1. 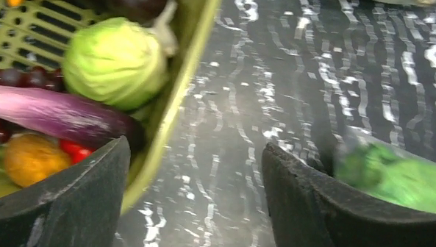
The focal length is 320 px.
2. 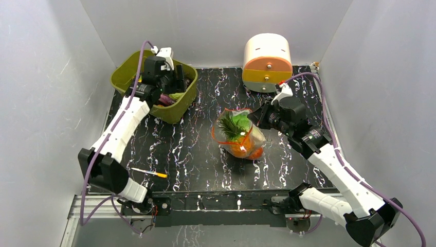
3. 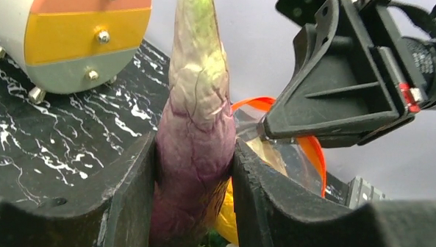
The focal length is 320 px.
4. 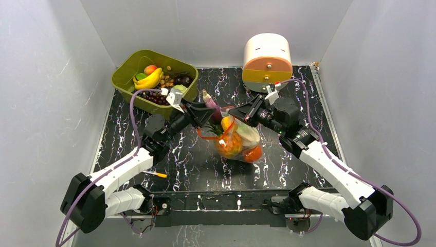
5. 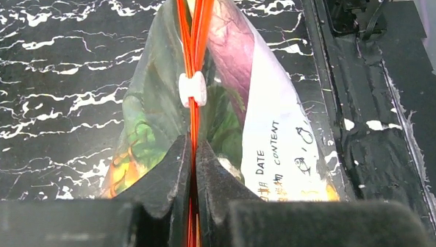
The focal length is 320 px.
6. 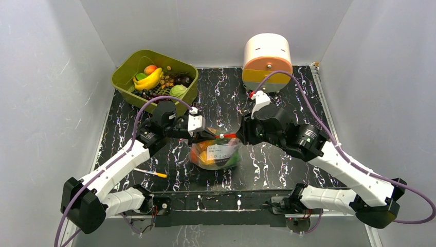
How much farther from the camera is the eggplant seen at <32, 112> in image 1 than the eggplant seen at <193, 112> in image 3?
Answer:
0.141 meters
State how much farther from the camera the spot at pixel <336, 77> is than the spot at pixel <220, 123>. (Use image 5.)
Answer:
0.246 meters
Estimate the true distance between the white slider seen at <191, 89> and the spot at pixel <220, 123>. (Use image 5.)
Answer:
0.027 meters
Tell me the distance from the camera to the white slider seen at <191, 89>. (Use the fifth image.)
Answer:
0.143 meters
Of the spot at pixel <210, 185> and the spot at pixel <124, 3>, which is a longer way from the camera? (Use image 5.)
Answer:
the spot at pixel <124, 3>
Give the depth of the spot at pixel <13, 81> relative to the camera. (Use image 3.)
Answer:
0.513 meters
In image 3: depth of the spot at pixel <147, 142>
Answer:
0.128 meters
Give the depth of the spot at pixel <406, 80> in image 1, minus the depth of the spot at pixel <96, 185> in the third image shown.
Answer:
0.412 meters
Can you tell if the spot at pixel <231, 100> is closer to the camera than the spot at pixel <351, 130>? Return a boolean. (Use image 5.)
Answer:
true
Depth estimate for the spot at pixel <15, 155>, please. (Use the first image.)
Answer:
0.268 meters
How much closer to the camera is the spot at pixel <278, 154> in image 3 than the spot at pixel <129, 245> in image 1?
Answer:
0.183 meters
